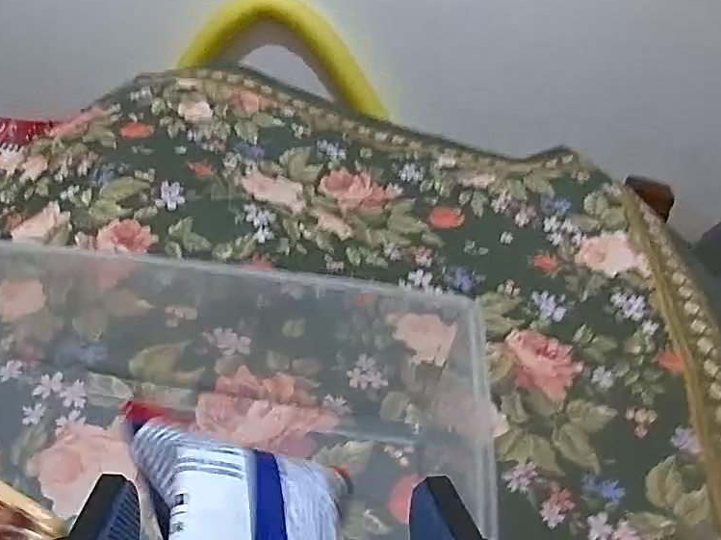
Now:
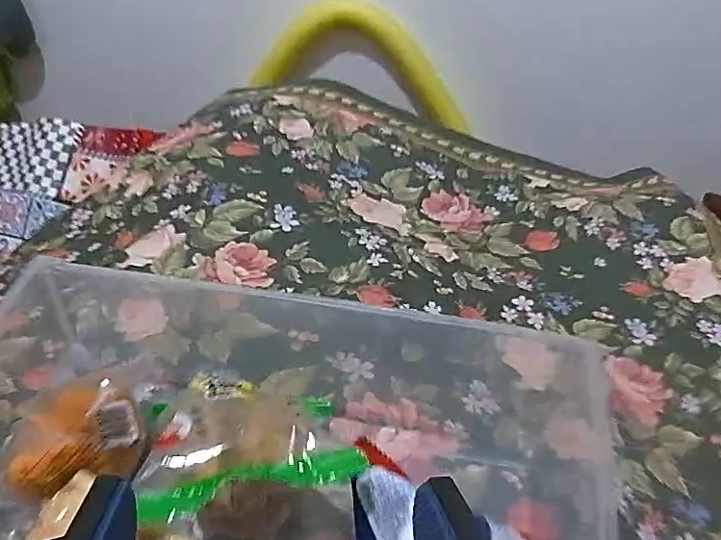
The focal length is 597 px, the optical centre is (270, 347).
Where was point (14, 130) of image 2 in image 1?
out of view
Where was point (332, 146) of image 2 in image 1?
[230, 127]
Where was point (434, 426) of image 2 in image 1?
[312, 401]
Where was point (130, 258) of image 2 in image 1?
[13, 238]
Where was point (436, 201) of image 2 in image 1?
[336, 180]
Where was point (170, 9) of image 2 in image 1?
[93, 2]
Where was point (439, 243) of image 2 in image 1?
[334, 219]
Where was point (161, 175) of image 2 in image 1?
[55, 159]
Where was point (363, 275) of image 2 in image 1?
[248, 251]
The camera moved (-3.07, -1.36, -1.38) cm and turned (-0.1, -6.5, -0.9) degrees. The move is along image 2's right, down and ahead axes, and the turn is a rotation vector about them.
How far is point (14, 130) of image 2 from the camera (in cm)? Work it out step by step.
In image 1: out of view, so can't triangulate
Estimated depth ≈ 88.1 cm
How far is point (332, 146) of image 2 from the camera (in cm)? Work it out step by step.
In image 1: (230, 127)
Lens distortion: too large to triangulate
Estimated depth ≈ 51.7 cm
